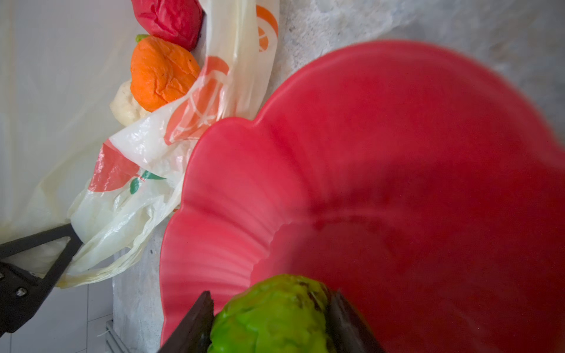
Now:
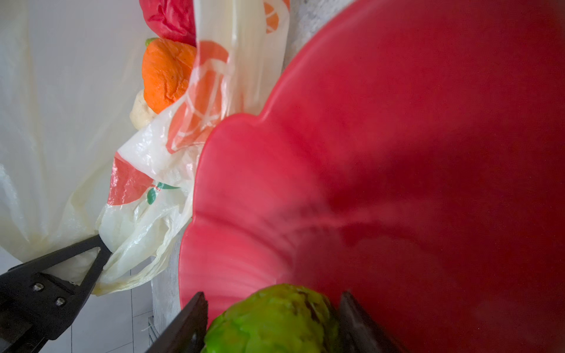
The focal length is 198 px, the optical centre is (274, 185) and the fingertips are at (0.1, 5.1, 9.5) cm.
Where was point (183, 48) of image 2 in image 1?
[174, 49]
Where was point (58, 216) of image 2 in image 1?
[24, 202]
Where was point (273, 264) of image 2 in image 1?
[255, 253]
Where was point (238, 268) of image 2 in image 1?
[221, 256]
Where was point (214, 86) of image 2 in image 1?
[214, 91]
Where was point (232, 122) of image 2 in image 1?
[227, 123]
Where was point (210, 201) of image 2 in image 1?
[199, 192]
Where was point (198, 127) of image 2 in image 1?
[196, 124]
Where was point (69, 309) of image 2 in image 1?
[31, 300]
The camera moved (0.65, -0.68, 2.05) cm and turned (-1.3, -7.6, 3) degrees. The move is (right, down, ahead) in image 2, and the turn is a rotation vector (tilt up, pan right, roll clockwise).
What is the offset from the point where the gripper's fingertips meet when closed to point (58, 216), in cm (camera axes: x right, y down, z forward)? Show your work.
Match in image 1: (24, 202)
Lens distortion: small
With the camera's turn undone = (24, 202) rotated by (1.3, 7.6, -3) degrees = (84, 206)
Shift in x = 84 − 58 = 26 px
Pixels from centre = 84 − 274 = -190 px
Depth = (focal length × move right − pixels from centre × move ahead) / shift = (198 × 0.65 − (-190) × 2.05) / 26 = (128.7 − (-389.5)) / 26 = 518.2 / 26 = 19.9 cm
Right of the camera ≈ -21.7 cm
Down from the camera ≈ 2.9 cm
Offset = (right, down, depth) − fingertips = (-21.7, 2.9, 19.9) − (0.1, 5.1, 9.5) = (-21.8, -2.2, 10.4) cm
If I closed now, would that point be between the fingertips? no
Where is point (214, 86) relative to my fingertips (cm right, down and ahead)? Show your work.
Match in image 1: (214, 91)
Lens distortion: small
With the camera's turn undone = (214, 91) rotated by (1.3, 7.6, -3) degrees = (236, 91)
Shift in x = 236 − 214 = 22 px
Pixels from centre = 236 − 274 = -38 px
Depth = (focal length × move right − pixels from centre × move ahead) / shift = (198 × 0.65 − (-38) × 2.05) / 22 = (128.7 − (-77.9)) / 22 = 206.6 / 22 = 9.4 cm
Right of the camera ≈ -2.8 cm
Down from the camera ≈ -4.4 cm
Offset = (right, down, depth) − fingertips = (-2.8, -4.4, 9.4) − (0.1, 5.1, 9.5) = (-2.9, -9.5, -0.1) cm
If I closed now, would that point be between the fingertips? no
